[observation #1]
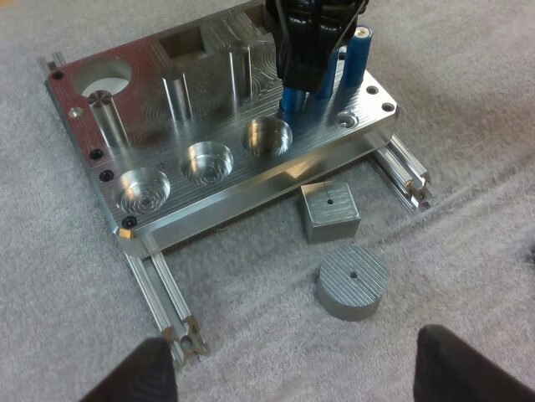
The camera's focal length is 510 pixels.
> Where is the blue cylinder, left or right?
right
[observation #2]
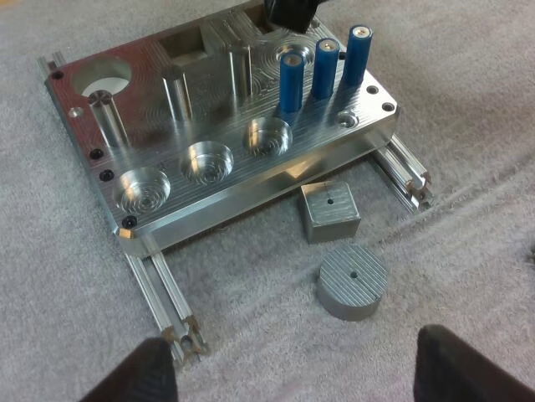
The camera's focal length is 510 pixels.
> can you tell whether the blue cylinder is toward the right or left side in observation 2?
right
